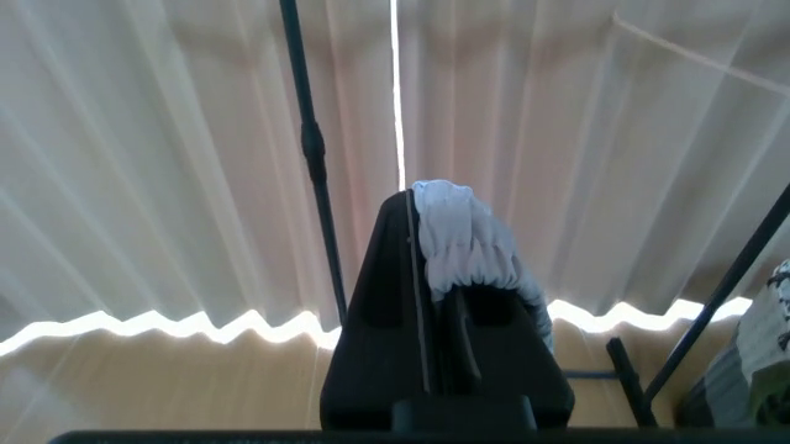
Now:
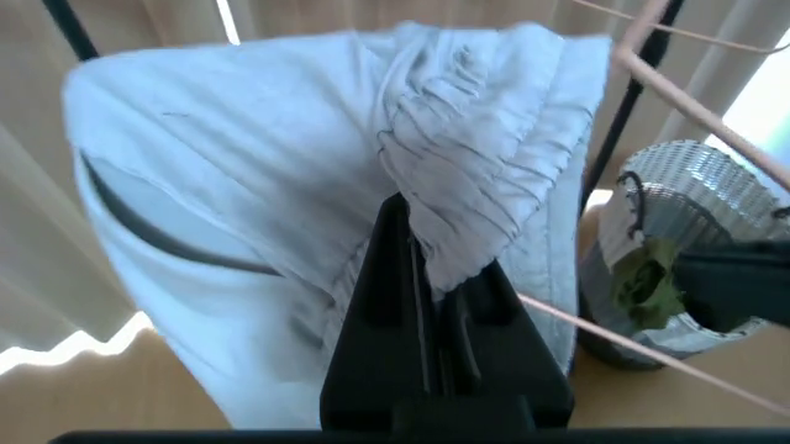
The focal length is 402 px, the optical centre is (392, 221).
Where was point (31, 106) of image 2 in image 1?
[235, 120]
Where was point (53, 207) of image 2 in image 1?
[222, 202]
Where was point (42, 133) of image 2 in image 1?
[235, 142]
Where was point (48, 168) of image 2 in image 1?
[230, 170]
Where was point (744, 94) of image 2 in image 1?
out of view
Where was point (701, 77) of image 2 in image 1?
out of view
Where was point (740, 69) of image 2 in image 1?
out of view
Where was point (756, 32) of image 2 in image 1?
out of view
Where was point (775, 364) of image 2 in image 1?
out of view
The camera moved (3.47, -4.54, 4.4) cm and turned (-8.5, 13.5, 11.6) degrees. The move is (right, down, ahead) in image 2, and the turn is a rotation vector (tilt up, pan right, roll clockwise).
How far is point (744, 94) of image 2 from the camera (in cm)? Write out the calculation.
In image 1: out of view, so can't triangulate
Estimated depth ≈ 110.8 cm
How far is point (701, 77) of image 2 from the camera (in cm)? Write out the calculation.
In image 1: out of view, so can't triangulate
Estimated depth ≈ 100.9 cm
